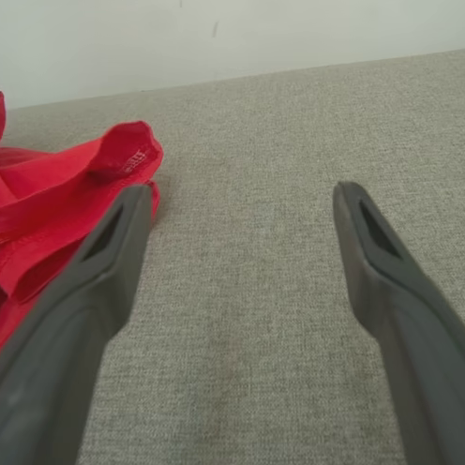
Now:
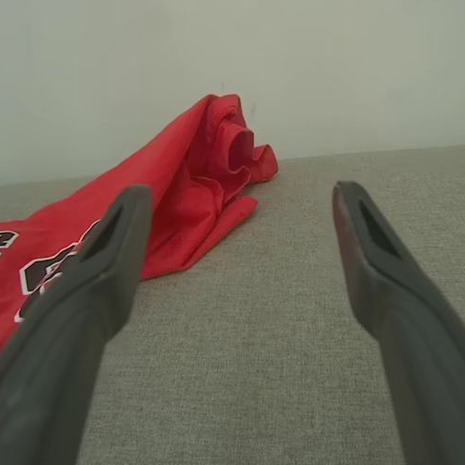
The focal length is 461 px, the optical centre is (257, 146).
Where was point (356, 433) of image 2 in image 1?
[318, 335]
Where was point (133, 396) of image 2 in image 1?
hidden
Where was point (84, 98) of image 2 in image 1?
[31, 22]
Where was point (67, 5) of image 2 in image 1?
out of view
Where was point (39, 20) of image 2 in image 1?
out of view
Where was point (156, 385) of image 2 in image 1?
hidden
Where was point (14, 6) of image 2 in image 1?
out of view
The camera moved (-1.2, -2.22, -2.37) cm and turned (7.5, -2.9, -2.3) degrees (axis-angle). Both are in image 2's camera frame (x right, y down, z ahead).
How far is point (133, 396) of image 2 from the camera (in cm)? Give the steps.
In image 1: hidden, so can't triangulate
Estimated depth: about 20.9 cm
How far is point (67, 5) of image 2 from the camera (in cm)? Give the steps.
In image 1: out of view, so can't triangulate
Estimated depth: about 52.7 cm
